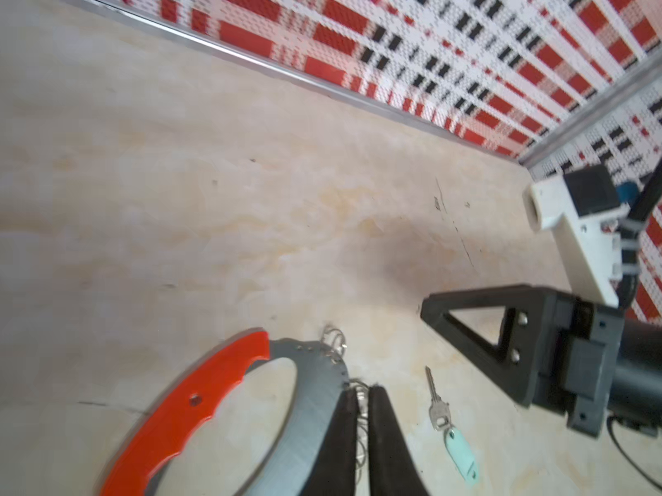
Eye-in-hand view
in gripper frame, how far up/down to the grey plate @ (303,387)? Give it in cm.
down 10.6 centimetres
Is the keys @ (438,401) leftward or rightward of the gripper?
right
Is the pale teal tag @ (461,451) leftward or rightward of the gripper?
right
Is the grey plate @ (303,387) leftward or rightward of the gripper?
left
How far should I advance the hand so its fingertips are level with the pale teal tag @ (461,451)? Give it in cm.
approximately 9.4 centimetres
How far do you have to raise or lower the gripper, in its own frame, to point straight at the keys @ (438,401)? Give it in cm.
down 16.8 centimetres
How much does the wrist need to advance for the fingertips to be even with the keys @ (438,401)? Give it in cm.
approximately 12.2 centimetres
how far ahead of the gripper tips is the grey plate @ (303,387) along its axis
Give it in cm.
approximately 9.1 centimetres
